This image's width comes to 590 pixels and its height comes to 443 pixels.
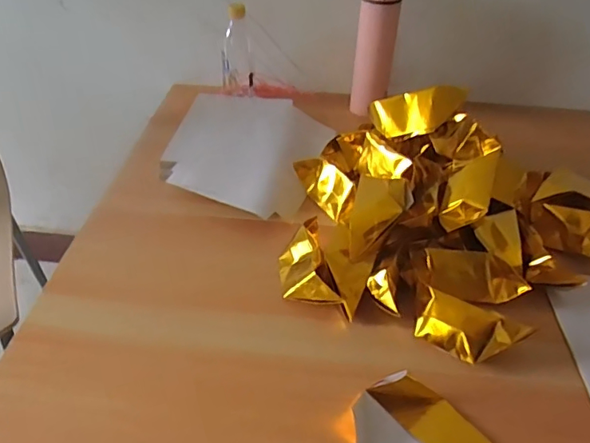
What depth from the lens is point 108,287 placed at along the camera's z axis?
588 mm

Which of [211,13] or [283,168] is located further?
[211,13]

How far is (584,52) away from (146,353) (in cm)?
86.6

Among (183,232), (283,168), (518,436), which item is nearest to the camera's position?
(518,436)

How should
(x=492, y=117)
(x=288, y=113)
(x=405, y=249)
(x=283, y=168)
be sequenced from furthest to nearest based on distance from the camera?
(x=492, y=117), (x=288, y=113), (x=283, y=168), (x=405, y=249)

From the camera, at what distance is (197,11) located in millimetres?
887

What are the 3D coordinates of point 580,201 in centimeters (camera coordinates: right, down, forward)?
(34.9, -2.4, 64.9)

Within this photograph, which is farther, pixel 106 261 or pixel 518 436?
pixel 106 261

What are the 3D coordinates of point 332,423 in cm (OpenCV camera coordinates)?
(3.4, 18.4, 47.2)

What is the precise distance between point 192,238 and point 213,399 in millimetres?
221

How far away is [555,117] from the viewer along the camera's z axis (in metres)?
0.909

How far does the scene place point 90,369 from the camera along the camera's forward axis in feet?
1.676

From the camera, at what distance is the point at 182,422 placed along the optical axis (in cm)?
48.0

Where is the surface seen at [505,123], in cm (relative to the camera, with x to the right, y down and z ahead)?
(38.1, -17.7, 95.2)

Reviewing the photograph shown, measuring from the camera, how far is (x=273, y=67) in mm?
918

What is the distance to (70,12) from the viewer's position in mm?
872

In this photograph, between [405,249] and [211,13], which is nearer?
[405,249]

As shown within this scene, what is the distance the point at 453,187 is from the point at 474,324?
168mm

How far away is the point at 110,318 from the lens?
1.842 feet

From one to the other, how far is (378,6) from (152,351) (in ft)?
1.908

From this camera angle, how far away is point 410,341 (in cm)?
54.1

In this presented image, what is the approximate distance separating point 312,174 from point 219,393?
34.0cm

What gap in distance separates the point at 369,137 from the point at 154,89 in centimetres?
47.8
